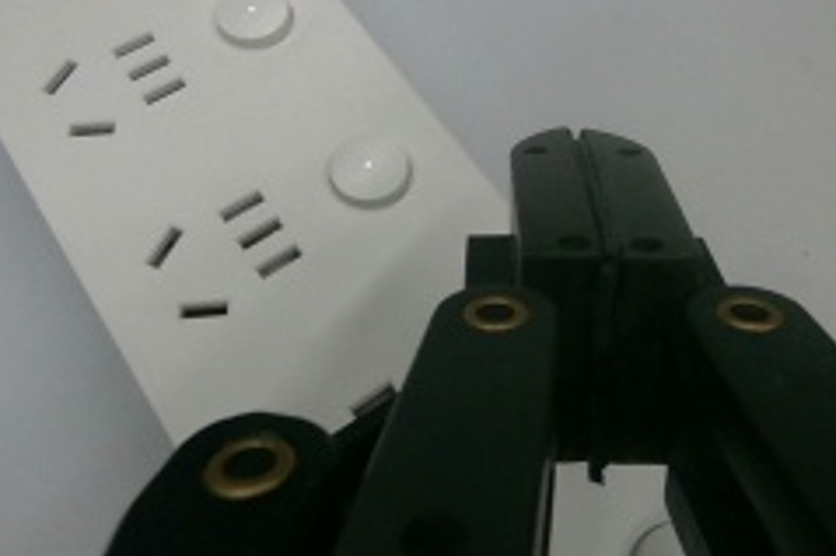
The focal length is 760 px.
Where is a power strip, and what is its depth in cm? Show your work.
Position in the image: (260, 194)
Opposite edges: (62, 241), (383, 56)
Apparent size = sqrt((383 - 62)^2 + (241 - 56)^2) = 370 px
True size: about 6.6 cm
Distance = focal length * true size / apparent size = 760 * 6.6 / 370 = 13.6 cm
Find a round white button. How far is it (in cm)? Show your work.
Position in the image: (257, 12)
Opposite edges: (215, 15), (292, 15)
Apparent size = 292 - 215 = 77 px
True size: about 1.5 cm
Distance = focal length * true size / apparent size = 760 * 1.5 / 77 = 14.8 cm
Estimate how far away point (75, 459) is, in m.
0.14
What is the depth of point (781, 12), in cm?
20.7
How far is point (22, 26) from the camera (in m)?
0.14
